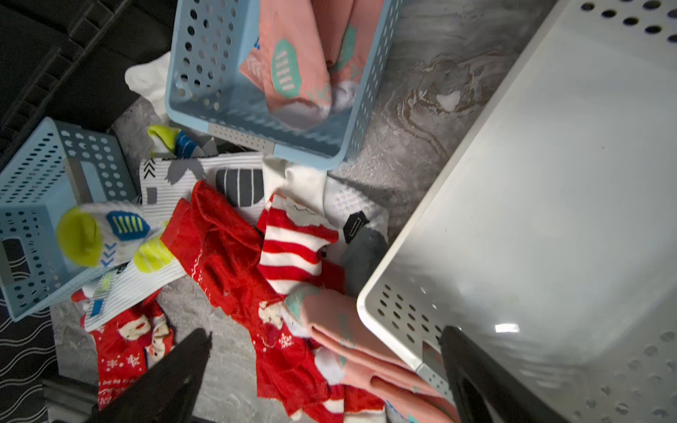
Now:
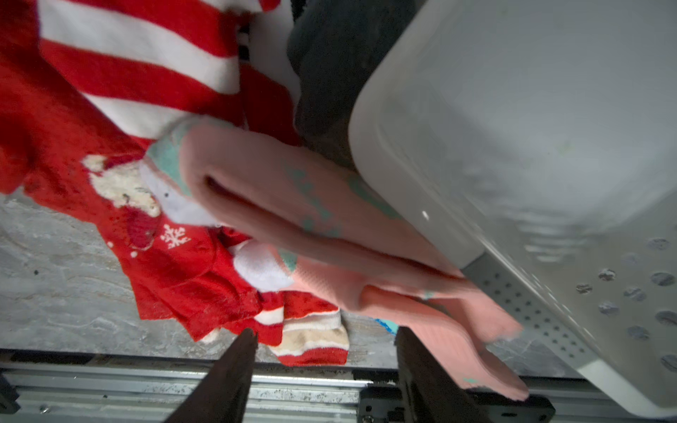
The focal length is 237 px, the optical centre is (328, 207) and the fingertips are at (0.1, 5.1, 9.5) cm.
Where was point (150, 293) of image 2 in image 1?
[267, 377]
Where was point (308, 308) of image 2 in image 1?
[361, 405]
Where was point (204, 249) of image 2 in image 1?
[300, 349]
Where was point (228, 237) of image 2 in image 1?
[312, 343]
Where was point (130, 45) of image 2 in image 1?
[284, 262]
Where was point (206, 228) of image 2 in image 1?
[303, 337]
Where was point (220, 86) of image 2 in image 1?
[313, 273]
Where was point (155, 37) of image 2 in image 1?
[292, 258]
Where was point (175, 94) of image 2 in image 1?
[296, 275]
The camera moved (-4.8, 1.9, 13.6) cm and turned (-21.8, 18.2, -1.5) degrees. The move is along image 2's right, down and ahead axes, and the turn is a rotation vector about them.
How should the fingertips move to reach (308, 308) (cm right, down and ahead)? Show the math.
Same point in image 1: (361, 405)
Lens distortion: small
With the camera's turn undone = (361, 405) rotated by (21.8, -18.2, 1.5) degrees = (282, 285)
Shift in x = 282 − 308 = -26 px
Pixels from centre = 282 − 328 = -46 px
Depth = (focal length × move right − pixels from centre × move ahead) ÷ shift = (237 × (-4.8) − (-46) × 13.6) ÷ (-26) = (-1137.6 − (-625.6)) ÷ (-26) = -512 ÷ (-26) = 19.7 cm
Right of the camera ≈ -1.7 cm
Down from the camera ≈ 7.9 cm
Offset = (right, down, depth) − fingertips = (-1.7, 7.9, 19.7) − (0.1, 5.1, 9.5) = (-1.8, 2.8, 10.2) cm
Would the fingertips close on that exact spot? no
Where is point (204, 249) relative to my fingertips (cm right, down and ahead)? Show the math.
Same point in image 1: (300, 349)
Lens distortion: small, but non-square pixels can throw off triangulation
Estimated depth ≈ 15.5 cm
Right of the camera = (x − centre x) × depth ÷ focal length = (204 − 328) × 15.5 ÷ 237 = -8.1 cm
Down from the camera = (y − centre y) × depth ÷ focal length = (249 − 207) × 15.5 ÷ 237 = 2.7 cm
Offset = (right, down, depth) − fingertips = (-8.1, 2.7, 15.5) − (0.1, 5.1, 9.5) = (-8.2, -2.4, 6.0) cm
Would the fingertips close on that exact spot? no
